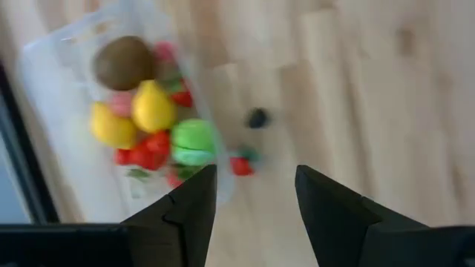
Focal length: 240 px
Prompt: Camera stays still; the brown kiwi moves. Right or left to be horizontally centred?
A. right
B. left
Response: A.

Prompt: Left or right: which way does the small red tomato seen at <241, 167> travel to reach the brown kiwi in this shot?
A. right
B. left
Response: B.

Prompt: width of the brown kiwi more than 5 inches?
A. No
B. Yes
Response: A.

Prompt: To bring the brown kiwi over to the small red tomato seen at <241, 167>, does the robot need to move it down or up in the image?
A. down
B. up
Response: A.

